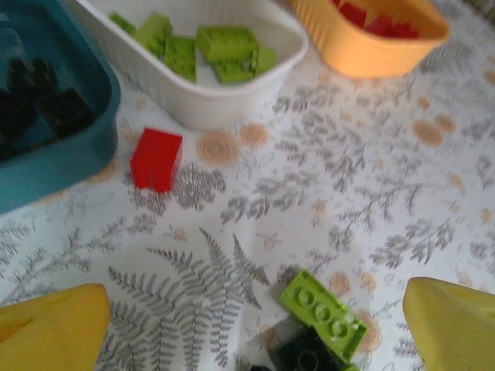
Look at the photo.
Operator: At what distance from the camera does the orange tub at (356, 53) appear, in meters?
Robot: 0.346 meters
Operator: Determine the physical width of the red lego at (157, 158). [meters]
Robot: 0.034 meters
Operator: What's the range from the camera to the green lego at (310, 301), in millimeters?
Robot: 226 millimeters
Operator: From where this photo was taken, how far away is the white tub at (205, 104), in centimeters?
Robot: 24.9 centimeters
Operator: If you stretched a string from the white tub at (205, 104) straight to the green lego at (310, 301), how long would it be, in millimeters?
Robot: 177 millimeters
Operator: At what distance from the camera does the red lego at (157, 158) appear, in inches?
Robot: 9.2 inches
